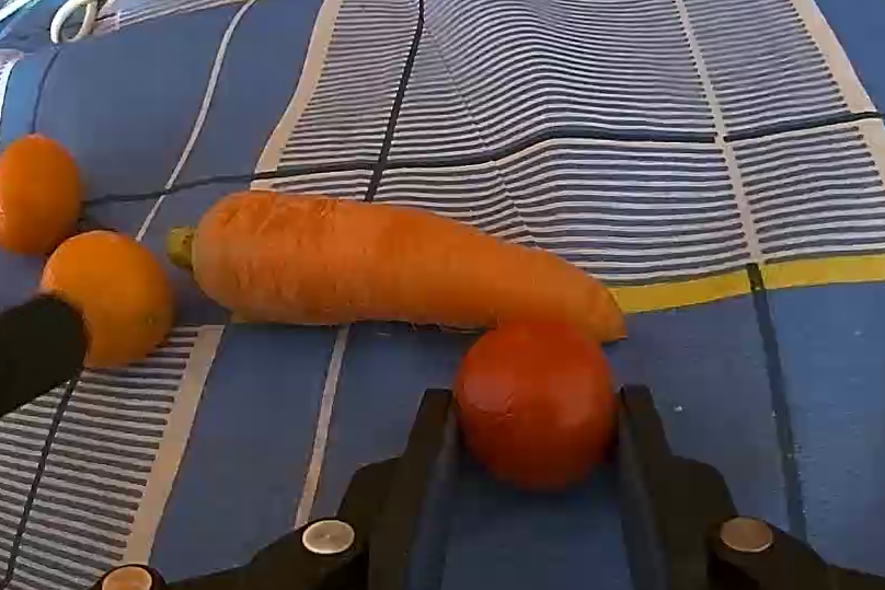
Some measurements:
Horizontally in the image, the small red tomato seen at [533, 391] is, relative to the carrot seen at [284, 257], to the right.
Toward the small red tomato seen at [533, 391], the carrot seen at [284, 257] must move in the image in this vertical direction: down.
